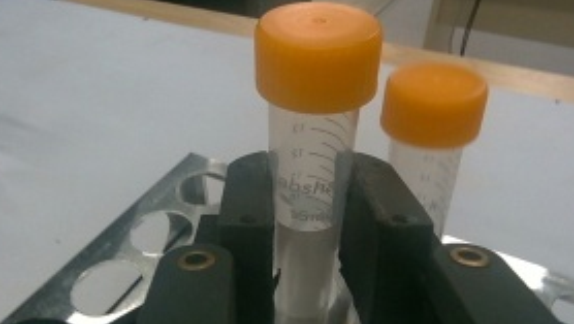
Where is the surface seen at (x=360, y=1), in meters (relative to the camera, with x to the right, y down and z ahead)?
(0.449, -0.988, 2.861)

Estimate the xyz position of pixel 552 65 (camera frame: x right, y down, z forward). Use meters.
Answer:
(1.139, -0.414, 1.990)

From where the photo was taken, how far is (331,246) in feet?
0.306

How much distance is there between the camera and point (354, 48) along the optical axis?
62 mm

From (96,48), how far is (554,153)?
393 mm

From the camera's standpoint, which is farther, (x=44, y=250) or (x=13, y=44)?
(x=13, y=44)

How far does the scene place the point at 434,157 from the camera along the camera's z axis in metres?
0.098

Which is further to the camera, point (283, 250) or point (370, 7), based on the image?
point (370, 7)

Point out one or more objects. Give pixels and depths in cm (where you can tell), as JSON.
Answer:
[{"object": "metal rack", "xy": [112, 281]}, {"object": "upright orange-capped tube", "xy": [316, 62], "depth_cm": 6.1}]

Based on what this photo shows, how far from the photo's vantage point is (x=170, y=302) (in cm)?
6.1

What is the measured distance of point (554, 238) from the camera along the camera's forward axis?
240 mm

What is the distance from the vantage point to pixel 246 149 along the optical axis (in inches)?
11.79

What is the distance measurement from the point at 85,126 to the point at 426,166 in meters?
0.281

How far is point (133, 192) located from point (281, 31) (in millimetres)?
220

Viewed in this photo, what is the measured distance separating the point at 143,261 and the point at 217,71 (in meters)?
0.306

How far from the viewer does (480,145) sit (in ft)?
1.020

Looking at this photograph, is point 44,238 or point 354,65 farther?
point 44,238

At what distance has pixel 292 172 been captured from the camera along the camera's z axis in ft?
0.243
